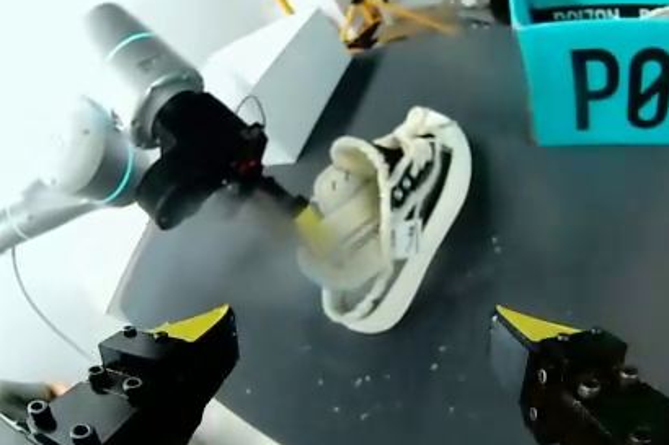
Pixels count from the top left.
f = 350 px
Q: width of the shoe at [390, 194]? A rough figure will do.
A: 14 centimetres
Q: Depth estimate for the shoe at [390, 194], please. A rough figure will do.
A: 30 centimetres
